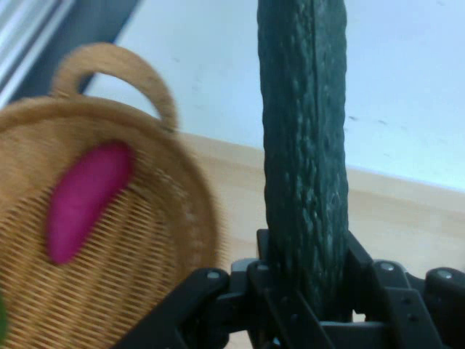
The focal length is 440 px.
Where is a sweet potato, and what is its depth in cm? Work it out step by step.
Location: (86, 196)
Edges: (46, 246), (122, 142)
Apparent span = sqrt((122 - 46)^2 + (246 - 142)^2) = 129 px
Physical span: about 10.4 cm
Depth = focal length * physical span / apparent span = 440 * 10.4 / 129 = 35.5 cm
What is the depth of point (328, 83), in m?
0.138
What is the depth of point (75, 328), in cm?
35.5
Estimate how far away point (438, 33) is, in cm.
47.0
